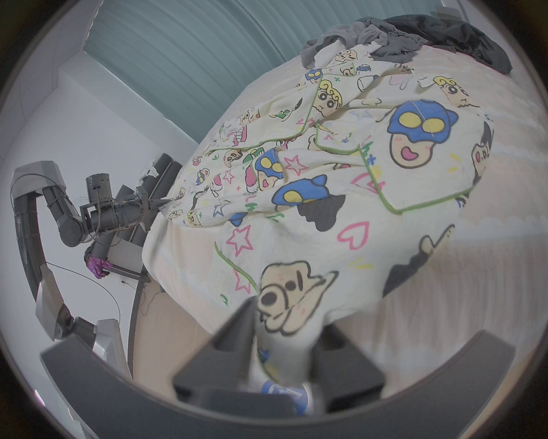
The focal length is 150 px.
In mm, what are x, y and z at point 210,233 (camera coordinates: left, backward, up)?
(84, -188, -18)

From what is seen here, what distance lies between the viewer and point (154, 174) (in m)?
1.48

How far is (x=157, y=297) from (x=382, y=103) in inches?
71.20

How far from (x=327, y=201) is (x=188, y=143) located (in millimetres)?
2410

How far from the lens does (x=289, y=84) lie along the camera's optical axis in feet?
1.14

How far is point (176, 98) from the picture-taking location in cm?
127.3

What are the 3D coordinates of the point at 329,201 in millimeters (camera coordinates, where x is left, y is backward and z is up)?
(-48, -123, 16)

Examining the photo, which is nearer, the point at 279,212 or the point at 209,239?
the point at 279,212

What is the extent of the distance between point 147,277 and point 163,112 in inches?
84.32

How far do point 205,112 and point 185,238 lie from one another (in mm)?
2024

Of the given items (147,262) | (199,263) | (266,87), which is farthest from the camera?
(266,87)

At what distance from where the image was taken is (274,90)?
39.6cm

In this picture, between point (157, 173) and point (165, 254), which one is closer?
point (165, 254)

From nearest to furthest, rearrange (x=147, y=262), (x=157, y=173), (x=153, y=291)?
(x=147, y=262) → (x=153, y=291) → (x=157, y=173)

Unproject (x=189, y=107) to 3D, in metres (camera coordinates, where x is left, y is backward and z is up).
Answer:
(1.068, -1.414, 1.413)

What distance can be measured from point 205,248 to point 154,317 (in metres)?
1.61

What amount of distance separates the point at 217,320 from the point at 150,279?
1.97 metres

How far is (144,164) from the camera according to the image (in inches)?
57.39

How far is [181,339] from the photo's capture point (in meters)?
0.70

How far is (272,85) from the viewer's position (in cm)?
46.0

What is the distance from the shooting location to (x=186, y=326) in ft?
2.41

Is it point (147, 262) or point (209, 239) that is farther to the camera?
point (147, 262)

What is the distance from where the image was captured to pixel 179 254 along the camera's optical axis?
21.3cm
